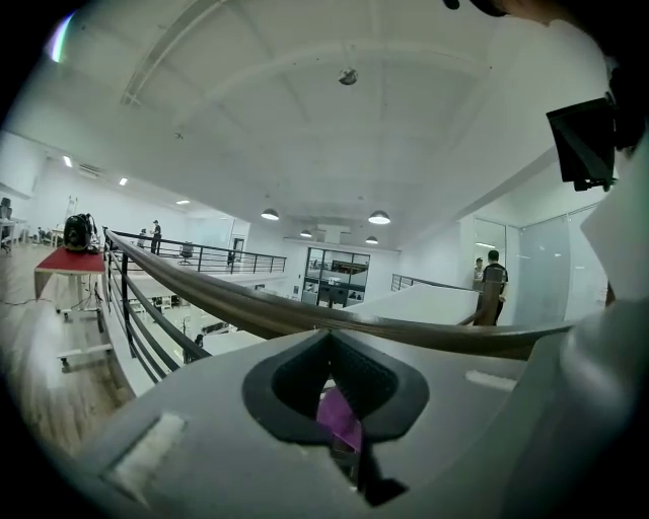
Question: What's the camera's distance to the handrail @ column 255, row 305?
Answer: approx. 25 centimeters

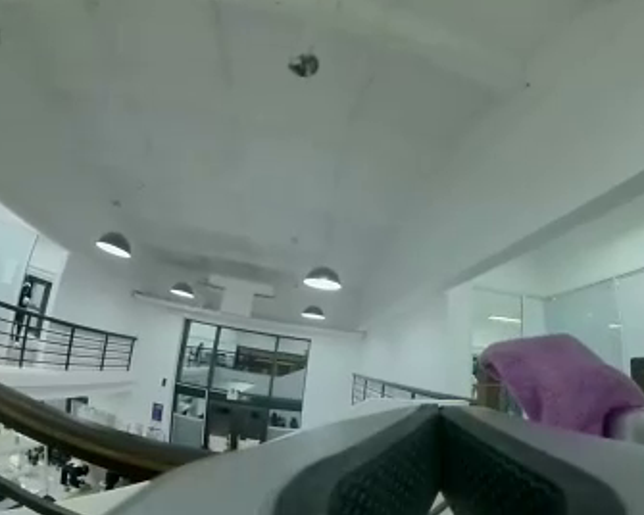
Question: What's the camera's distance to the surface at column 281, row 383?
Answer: approx. 751 centimeters

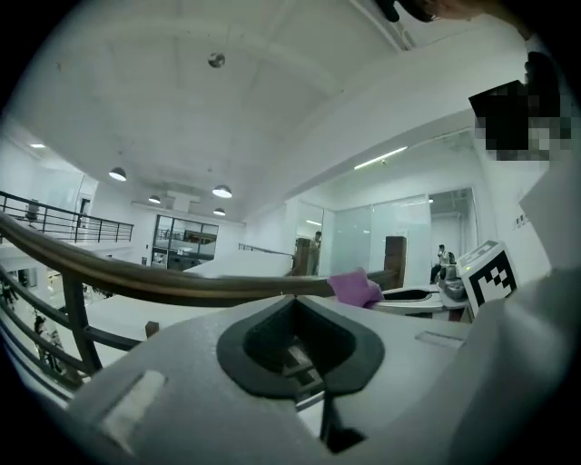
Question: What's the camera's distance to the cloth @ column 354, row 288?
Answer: approx. 20 centimeters

